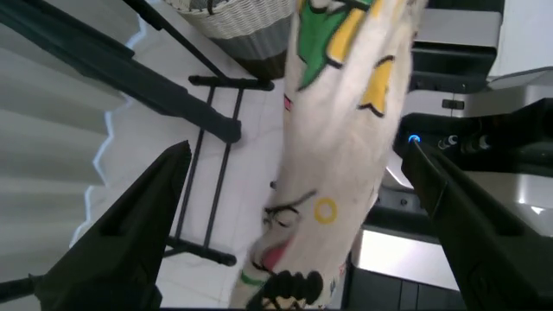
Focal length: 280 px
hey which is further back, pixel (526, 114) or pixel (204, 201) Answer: pixel (204, 201)
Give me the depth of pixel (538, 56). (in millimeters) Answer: around 367 mm
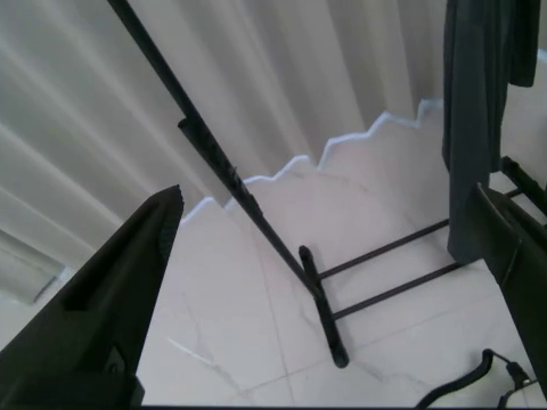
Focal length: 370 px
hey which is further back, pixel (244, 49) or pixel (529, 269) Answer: pixel (244, 49)
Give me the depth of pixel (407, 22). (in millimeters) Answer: around 1166 mm
